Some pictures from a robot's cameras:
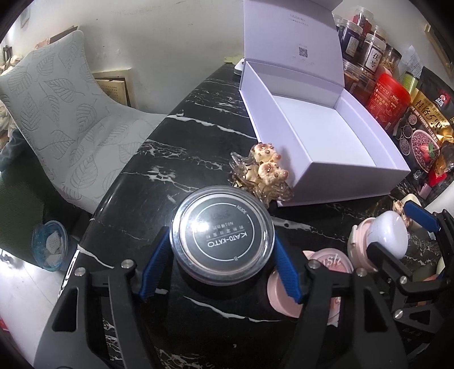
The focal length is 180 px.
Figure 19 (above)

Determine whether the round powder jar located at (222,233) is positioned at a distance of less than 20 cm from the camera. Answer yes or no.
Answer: Yes.
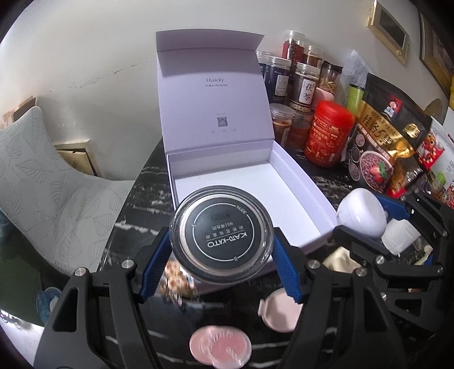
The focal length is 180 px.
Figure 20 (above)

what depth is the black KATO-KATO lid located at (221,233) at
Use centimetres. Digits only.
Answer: 10.0
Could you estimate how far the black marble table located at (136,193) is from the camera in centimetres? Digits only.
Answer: 30.0
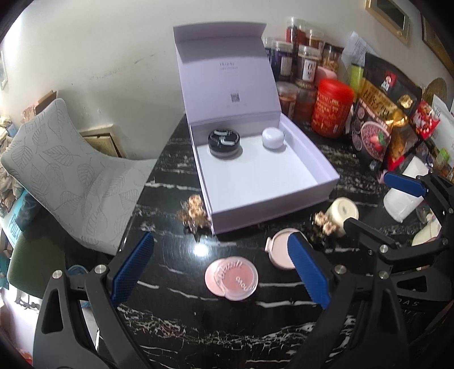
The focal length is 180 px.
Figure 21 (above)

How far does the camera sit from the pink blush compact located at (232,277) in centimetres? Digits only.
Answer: 18.5
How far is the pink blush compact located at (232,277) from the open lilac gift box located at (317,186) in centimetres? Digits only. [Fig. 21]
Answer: 17.7
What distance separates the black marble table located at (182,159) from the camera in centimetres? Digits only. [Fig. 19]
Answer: 17.0
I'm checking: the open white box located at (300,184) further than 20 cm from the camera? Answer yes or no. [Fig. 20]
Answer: Yes.
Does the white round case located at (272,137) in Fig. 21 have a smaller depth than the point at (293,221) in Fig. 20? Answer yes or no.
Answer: No.
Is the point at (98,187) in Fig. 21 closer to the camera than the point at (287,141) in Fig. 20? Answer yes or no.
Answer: No.
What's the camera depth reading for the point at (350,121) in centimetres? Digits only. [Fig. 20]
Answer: 29.6
